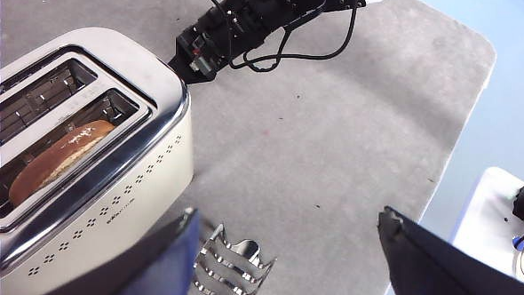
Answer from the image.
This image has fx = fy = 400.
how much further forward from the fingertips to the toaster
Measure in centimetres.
27 cm
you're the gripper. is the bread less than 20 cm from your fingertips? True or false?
False
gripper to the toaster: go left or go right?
Left
